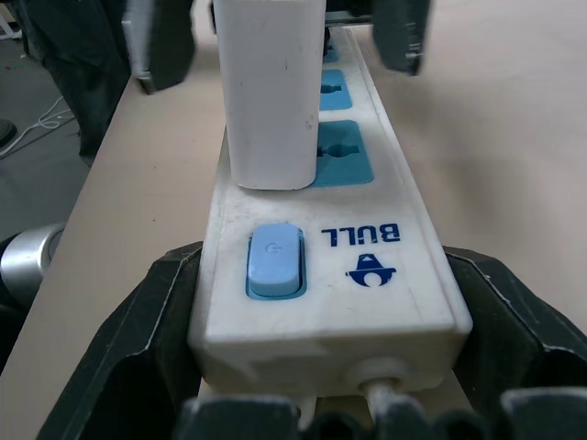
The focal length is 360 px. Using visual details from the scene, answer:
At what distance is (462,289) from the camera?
7.5 cm

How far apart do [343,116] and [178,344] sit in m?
0.087

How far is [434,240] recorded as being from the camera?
80mm

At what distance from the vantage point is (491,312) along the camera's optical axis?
66 mm

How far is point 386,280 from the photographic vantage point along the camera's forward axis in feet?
0.242

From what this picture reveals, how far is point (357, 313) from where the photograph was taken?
69 mm

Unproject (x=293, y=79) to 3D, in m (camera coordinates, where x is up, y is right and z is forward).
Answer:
(0.030, 0.001, 0.076)

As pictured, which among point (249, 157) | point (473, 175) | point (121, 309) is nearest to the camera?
point (121, 309)

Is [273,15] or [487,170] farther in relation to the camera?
[487,170]

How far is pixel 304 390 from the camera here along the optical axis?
7.8cm

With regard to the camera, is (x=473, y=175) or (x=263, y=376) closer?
(x=263, y=376)

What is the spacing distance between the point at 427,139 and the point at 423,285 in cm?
11.0

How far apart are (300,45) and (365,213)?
40 millimetres

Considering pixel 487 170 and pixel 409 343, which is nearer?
pixel 409 343

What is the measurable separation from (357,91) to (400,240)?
7.4 cm

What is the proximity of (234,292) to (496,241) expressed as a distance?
96 mm

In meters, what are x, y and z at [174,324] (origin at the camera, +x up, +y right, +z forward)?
(-0.019, -0.021, 0.065)

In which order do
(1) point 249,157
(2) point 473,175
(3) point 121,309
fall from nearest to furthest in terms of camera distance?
(3) point 121,309
(1) point 249,157
(2) point 473,175

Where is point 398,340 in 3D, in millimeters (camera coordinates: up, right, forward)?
(-23, 20, 68)

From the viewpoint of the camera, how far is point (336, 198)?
9.0cm

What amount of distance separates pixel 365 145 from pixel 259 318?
6.2 cm

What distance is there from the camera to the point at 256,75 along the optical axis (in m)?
0.076

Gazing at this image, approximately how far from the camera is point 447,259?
0.076 m
